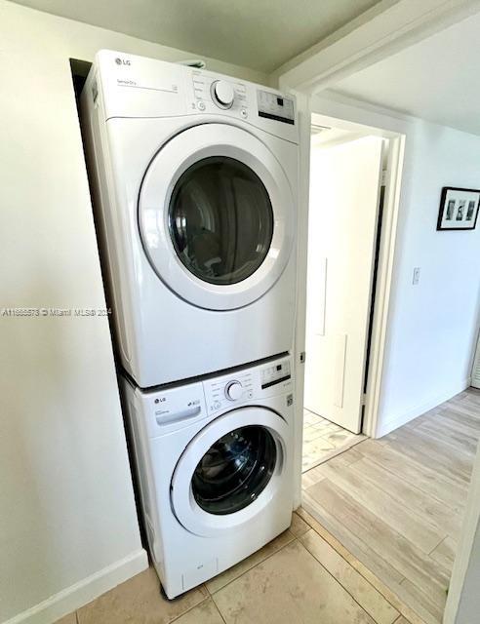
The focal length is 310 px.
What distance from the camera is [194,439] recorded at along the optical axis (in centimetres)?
105

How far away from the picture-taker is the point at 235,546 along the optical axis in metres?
1.26

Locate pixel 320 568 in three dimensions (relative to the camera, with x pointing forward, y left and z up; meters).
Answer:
(1.33, -0.35, -1.12)

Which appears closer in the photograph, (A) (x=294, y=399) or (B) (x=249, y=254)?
(B) (x=249, y=254)

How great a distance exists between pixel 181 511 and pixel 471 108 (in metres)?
2.42

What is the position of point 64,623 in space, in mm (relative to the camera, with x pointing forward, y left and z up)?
(1175, 672, -1197)

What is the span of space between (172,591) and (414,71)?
7.54ft

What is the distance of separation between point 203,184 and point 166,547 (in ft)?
4.19

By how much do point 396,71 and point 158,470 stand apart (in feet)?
5.91

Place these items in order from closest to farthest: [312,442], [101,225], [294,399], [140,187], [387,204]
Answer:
[140,187]
[101,225]
[294,399]
[387,204]
[312,442]

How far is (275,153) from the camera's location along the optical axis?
1.02m

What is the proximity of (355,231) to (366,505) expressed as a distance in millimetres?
1619

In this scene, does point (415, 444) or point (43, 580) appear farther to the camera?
point (415, 444)

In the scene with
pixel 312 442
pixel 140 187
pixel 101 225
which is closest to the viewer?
pixel 140 187

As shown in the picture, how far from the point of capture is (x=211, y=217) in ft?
3.36

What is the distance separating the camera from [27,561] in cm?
111

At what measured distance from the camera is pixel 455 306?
2.50 meters

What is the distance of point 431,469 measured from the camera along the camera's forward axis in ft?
6.37

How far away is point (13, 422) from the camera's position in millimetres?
1012

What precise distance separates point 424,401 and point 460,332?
685 mm

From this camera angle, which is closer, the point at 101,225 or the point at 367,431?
the point at 101,225

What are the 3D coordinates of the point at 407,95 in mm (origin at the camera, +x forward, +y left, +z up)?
(1494, -817, 1060)

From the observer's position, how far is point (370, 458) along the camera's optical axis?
6.65 feet
